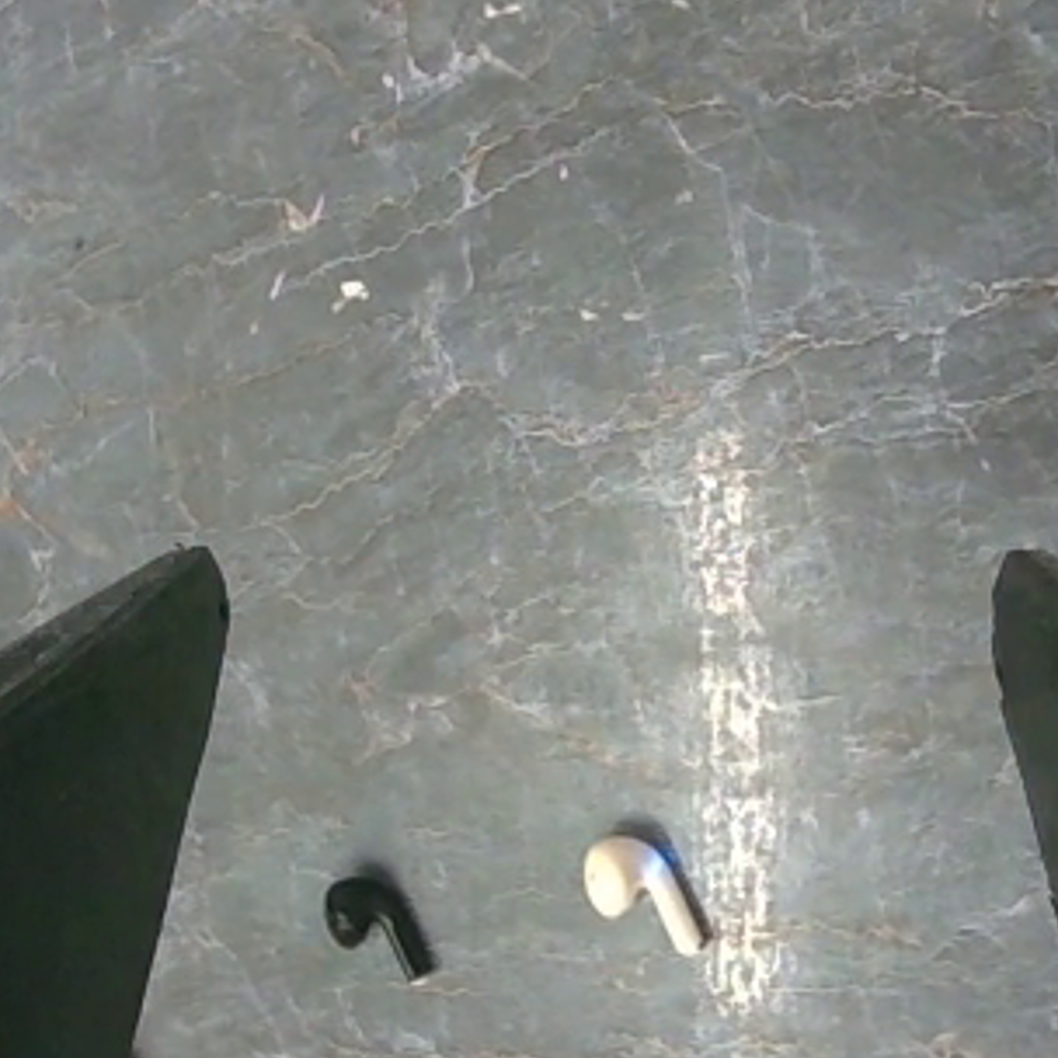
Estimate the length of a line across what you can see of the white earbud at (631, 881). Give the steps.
Physical size ≈ 2.7 cm
Edge pixels: (585, 859), (695, 912)
Size in the image = √((695 − 585)² + (912 − 859)²) = 122 px
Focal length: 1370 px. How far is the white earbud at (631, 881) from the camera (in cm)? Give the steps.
Depth = focal length × physical size ÷ size in the image = 1370 × 2.7 ÷ 122 = 30.3 cm
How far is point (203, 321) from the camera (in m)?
0.353
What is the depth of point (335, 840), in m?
0.341
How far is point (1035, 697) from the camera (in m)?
0.134
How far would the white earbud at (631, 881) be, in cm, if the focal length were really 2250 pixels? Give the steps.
Depth = focal length × physical size ÷ size in the image = 2250 × 2.7 ÷ 122 = 49.8 cm
